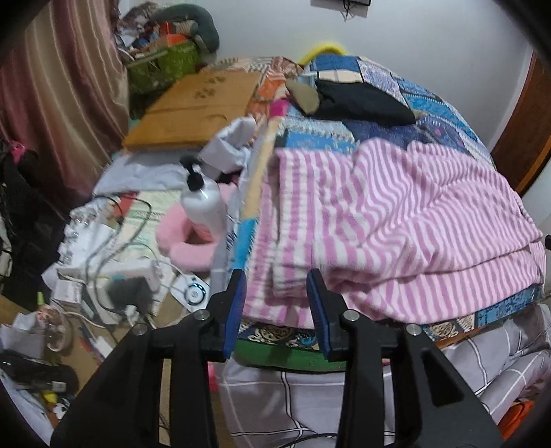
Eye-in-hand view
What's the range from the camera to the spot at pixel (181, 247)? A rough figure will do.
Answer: 0.36 meters
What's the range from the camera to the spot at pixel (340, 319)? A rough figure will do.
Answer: 0.08 meters
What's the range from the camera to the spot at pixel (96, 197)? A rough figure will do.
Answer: 0.45 meters
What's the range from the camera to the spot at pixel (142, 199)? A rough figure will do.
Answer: 0.44 meters
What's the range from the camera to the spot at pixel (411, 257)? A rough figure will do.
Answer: 0.15 meters
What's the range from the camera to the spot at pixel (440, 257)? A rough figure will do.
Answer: 0.15 meters
